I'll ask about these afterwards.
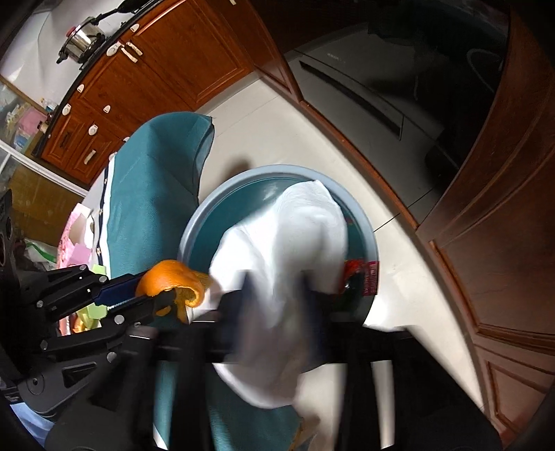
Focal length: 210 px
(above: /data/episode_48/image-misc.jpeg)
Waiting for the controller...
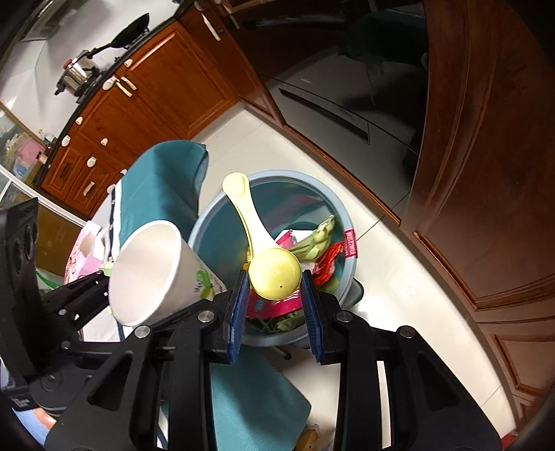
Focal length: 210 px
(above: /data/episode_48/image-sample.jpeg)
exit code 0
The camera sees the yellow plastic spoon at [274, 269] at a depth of 11 cm.
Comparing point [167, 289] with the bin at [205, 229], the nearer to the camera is point [167, 289].
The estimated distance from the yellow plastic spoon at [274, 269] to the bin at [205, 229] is 23 cm.
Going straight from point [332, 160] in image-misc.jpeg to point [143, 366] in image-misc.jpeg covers 75 cm.
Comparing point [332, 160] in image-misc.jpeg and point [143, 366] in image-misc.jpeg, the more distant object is point [332, 160] in image-misc.jpeg.
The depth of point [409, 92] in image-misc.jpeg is 20 cm.
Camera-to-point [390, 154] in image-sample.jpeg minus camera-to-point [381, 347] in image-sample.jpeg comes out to 28 cm.
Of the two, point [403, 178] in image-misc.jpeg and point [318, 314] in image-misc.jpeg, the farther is point [403, 178] in image-misc.jpeg.
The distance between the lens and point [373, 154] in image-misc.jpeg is 46 cm.
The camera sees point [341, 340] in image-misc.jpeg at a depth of 7 cm.
